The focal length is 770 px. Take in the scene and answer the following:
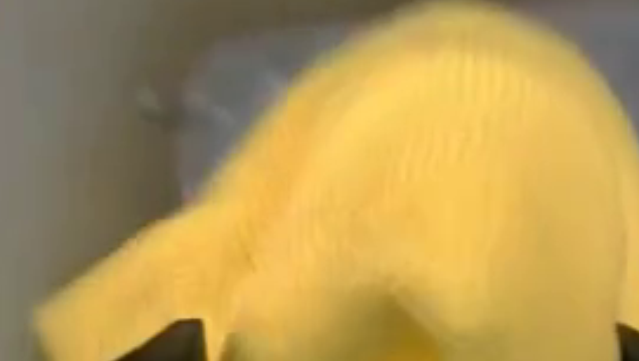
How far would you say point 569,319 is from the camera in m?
0.093

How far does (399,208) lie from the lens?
0.326 feet

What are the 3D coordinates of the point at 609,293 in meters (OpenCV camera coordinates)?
(0.037, 0.015, 0.096)

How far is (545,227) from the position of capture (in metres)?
0.096

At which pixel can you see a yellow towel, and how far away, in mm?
(444, 253), 94 mm

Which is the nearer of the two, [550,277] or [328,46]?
[550,277]

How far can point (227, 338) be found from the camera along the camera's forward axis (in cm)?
11.0

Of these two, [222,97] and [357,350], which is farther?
[222,97]

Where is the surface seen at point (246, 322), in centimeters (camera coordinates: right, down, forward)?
(-1.0, 2.0, 10.8)

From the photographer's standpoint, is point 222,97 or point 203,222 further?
point 222,97

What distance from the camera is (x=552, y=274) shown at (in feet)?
0.309

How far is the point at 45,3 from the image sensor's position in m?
0.128

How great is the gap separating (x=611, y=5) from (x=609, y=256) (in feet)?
0.318

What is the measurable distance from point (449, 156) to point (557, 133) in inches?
0.60

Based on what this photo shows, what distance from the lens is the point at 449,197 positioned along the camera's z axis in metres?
0.097

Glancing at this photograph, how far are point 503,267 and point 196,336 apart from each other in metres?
0.040

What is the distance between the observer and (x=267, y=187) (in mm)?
116

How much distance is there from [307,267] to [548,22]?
4.10 inches
